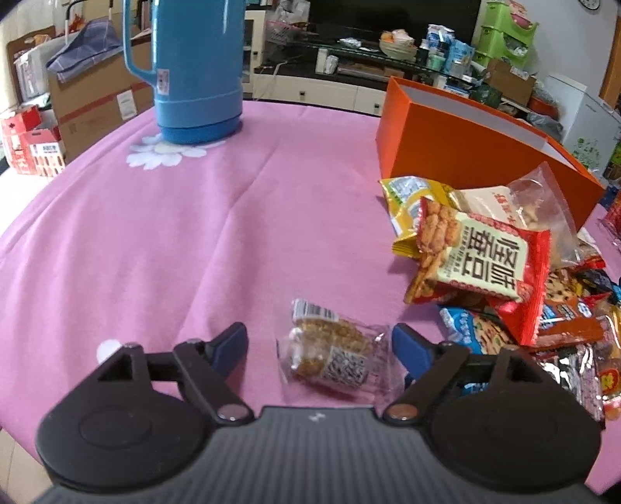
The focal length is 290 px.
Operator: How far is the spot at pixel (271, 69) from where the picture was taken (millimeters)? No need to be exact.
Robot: 1336 millimetres
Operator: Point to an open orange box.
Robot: (466, 155)
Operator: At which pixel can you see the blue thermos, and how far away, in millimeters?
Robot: (186, 70), 263 millimetres
